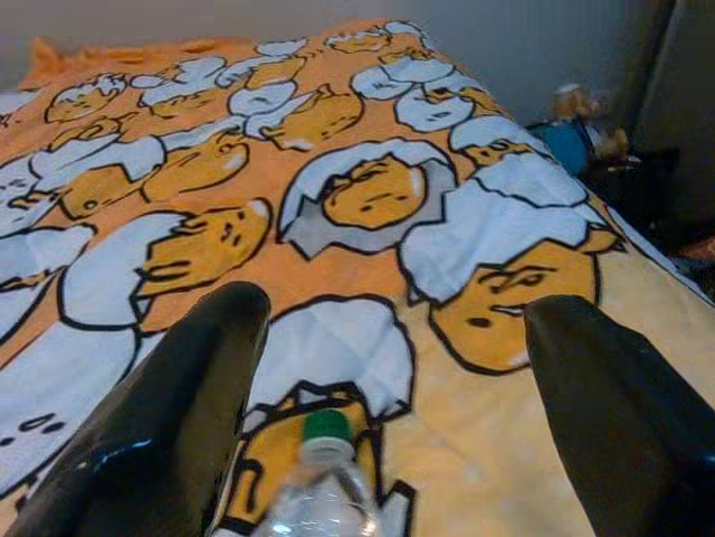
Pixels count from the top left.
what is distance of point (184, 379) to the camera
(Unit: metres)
0.064
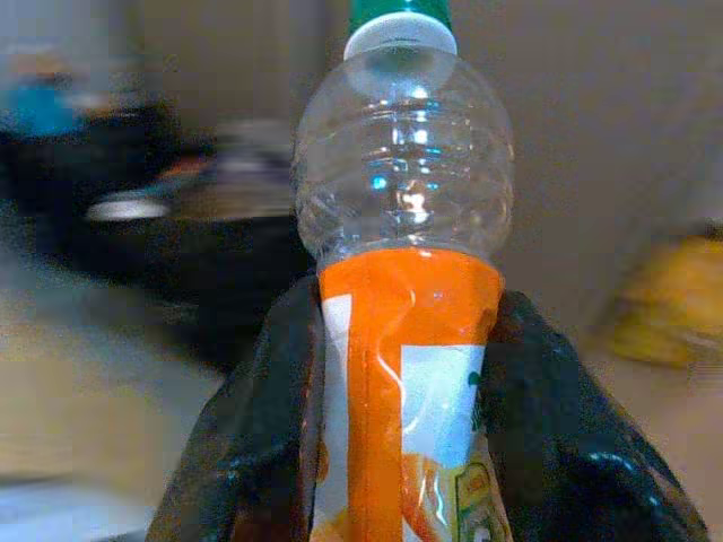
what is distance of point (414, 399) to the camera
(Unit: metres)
0.078
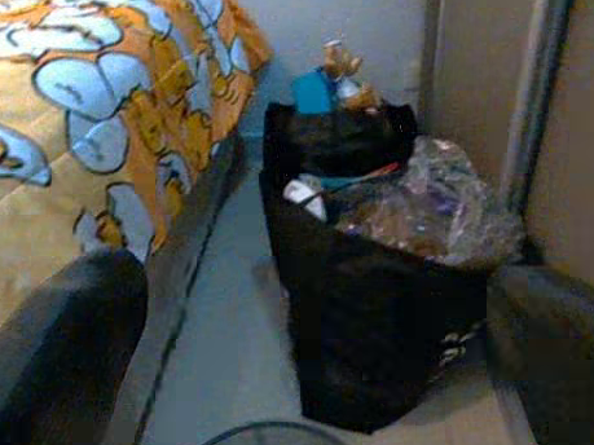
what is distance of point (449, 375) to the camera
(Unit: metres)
0.977
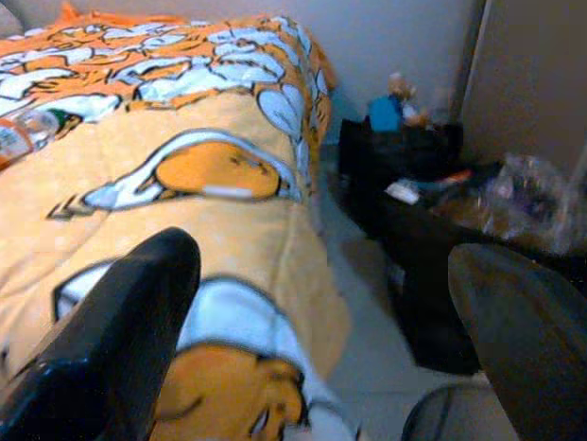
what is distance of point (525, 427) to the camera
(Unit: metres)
0.075
